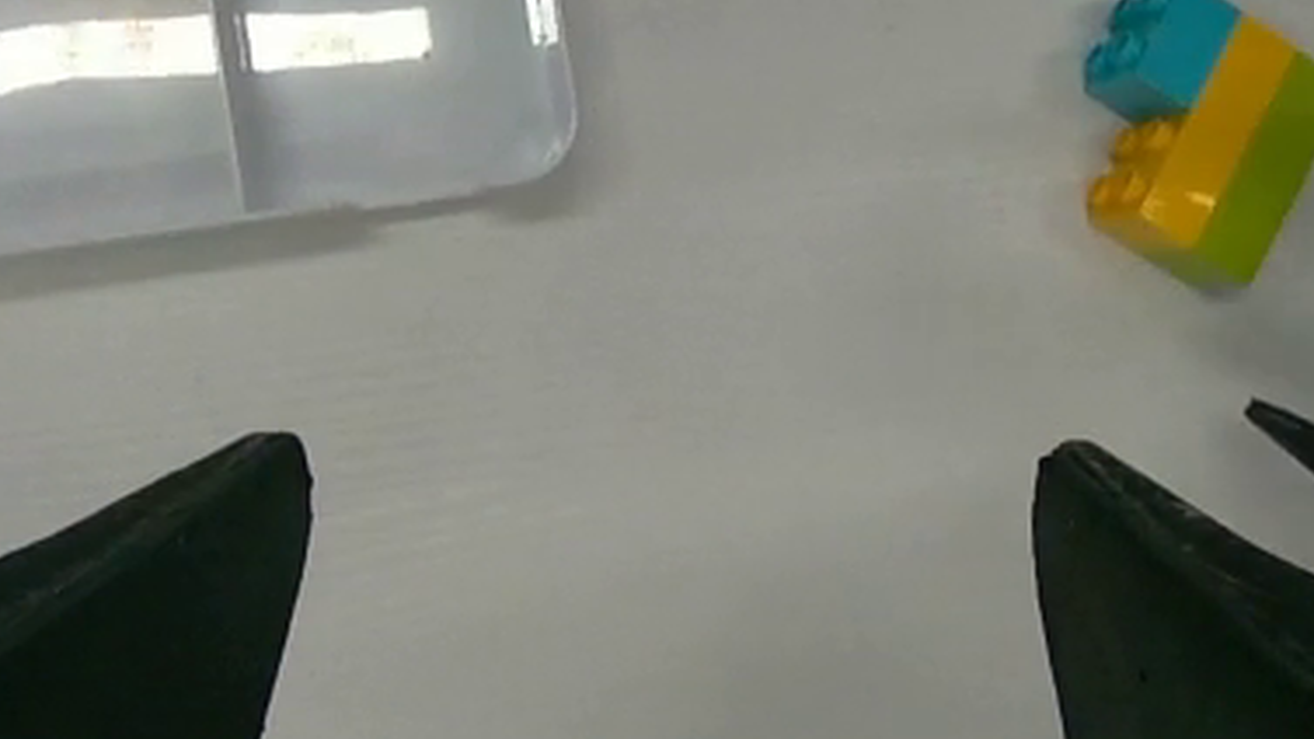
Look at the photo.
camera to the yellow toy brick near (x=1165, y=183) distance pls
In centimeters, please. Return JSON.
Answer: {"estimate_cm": 36}
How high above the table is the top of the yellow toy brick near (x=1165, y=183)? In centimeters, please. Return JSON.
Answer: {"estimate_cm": 3}
